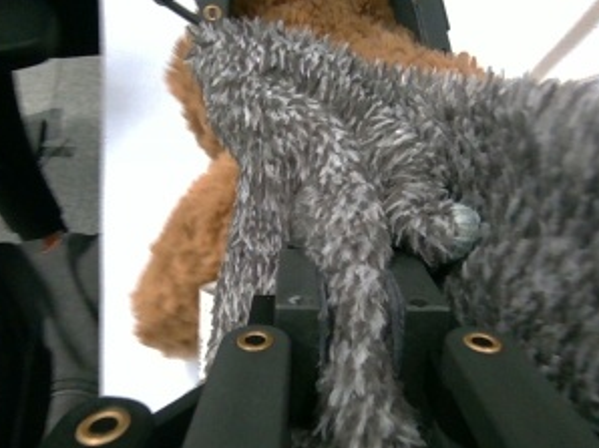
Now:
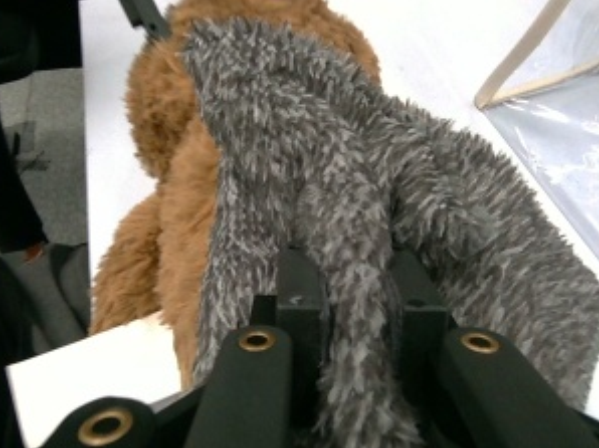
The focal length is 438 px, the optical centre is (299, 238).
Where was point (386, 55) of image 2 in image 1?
hidden
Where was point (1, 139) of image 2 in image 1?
[20, 127]
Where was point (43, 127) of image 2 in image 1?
[69, 114]
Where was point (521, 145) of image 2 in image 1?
hidden
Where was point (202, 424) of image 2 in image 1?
on the gripper
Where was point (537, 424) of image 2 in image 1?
on the gripper
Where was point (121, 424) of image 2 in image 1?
on the gripper
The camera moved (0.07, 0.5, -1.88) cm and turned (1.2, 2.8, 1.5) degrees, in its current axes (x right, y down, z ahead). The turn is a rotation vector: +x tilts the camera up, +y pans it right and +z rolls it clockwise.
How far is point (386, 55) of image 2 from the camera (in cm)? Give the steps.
Match in image 1: hidden, so can't triangulate
Depth ≈ 36.4 cm
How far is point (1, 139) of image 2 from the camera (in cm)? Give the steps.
Match in image 1: (20, 127)
Lens distortion: small
With the camera's turn undone = (20, 127) rotated by (-1.2, -2.8, -1.5) degrees = (-12, 141)
Shift in x = -12 - 1 = -13 px
Pixels from centre = -12 - 299 = -311 px
Depth = (focal length · move right - pixels from centre · move ahead) / shift = (438 · 0.07 - (-311) · (-1.88)) / (-13) = (30.66 - 584.68) / (-13) = -554.02 / (-13) = 42.6 cm
